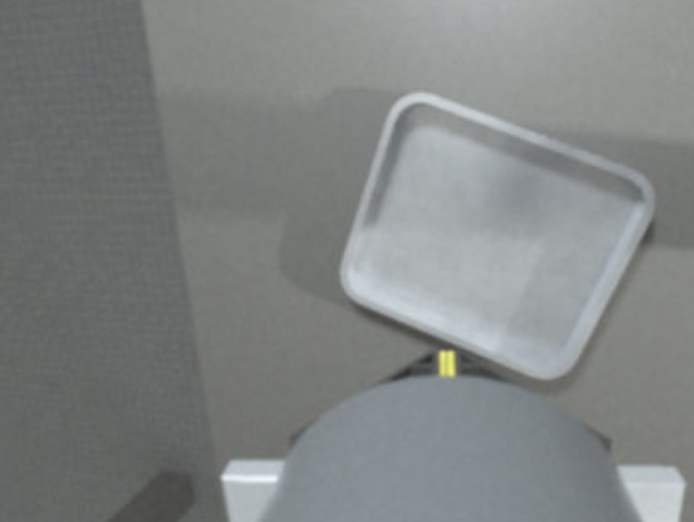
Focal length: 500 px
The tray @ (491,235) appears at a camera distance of 331 millimeters.
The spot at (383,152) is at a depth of 321 millimeters.
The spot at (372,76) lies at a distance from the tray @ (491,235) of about 134 millimeters.
